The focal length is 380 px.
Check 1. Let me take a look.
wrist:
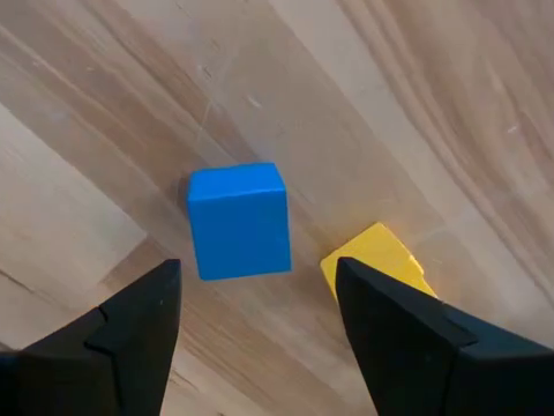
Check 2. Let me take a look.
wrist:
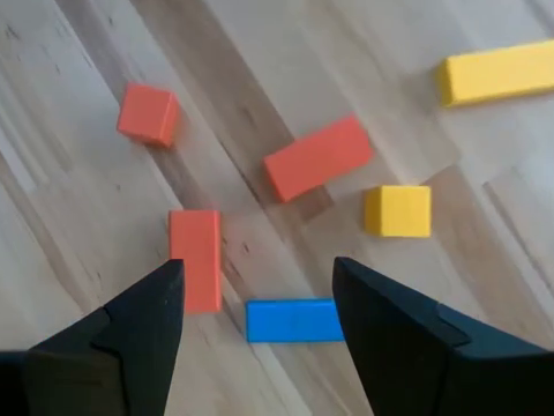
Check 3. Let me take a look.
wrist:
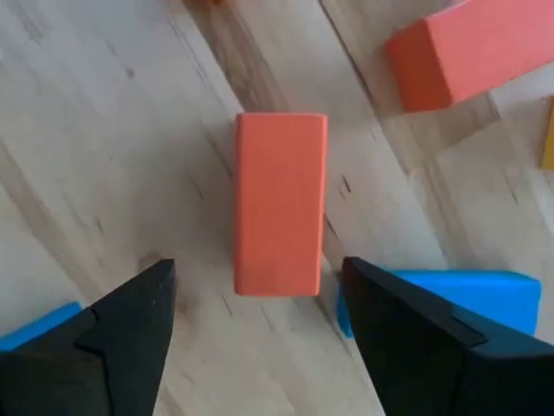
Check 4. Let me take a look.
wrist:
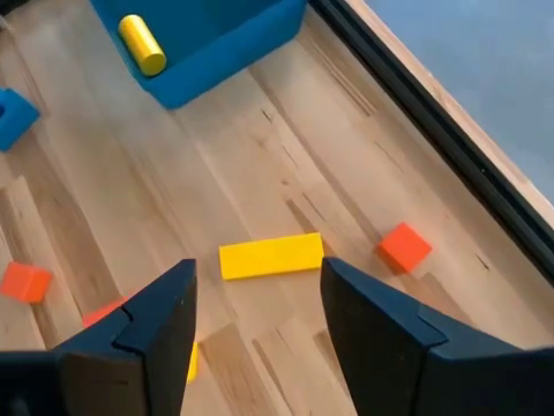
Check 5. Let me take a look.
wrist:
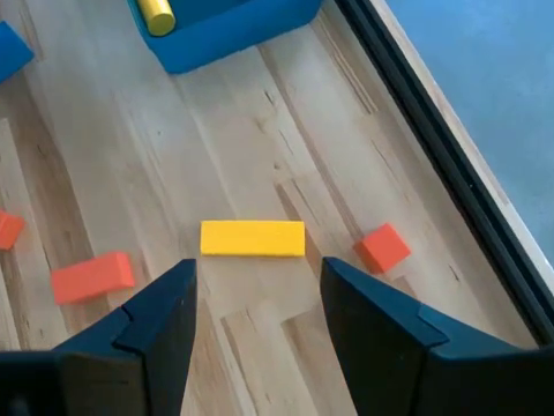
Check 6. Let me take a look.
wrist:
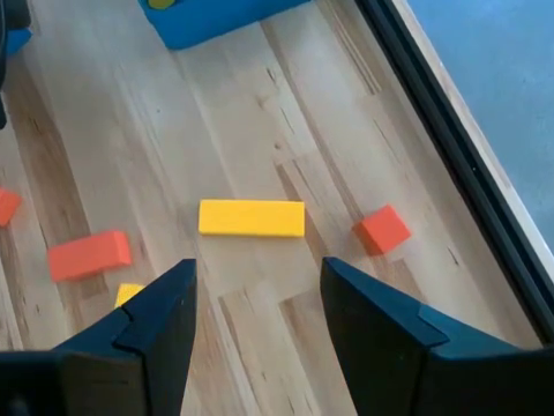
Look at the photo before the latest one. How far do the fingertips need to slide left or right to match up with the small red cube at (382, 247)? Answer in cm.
Something like 11.4 centimetres to the right.
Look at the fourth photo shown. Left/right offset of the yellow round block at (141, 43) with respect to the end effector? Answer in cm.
Roughly 10.1 centimetres to the left for the yellow round block at (141, 43).
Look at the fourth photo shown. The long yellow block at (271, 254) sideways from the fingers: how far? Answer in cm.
That's 2.8 centimetres to the right.
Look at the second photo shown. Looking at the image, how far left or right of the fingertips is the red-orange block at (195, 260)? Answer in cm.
3.0 centimetres to the left or so.
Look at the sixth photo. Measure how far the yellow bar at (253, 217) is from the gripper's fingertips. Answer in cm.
Distance is 21.3 centimetres.
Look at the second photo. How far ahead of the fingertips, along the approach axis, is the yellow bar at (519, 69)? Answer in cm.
Roughly 15.4 centimetres ahead of the tips.
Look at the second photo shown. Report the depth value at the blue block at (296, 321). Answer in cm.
The depth is 23.6 centimetres.
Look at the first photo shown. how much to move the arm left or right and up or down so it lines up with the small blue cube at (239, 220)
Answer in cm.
0.7 centimetres to the left and 1.2 centimetres up should do it.
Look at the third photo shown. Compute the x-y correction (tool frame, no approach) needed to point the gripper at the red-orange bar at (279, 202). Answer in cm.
0.7 centimetres to the right and 1.4 centimetres up.
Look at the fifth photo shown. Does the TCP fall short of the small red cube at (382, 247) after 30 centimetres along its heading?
No
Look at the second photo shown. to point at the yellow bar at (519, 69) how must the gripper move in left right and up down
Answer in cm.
I'd say 17.4 centimetres to the right and 5.5 centimetres up.
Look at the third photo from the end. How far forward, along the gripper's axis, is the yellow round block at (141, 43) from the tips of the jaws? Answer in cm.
32.9 centimetres more.
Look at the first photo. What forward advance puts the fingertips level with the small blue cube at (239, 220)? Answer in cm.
1.2 centimetres.
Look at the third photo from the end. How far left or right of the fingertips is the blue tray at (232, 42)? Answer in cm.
Roughly 0.7 centimetres to the left.
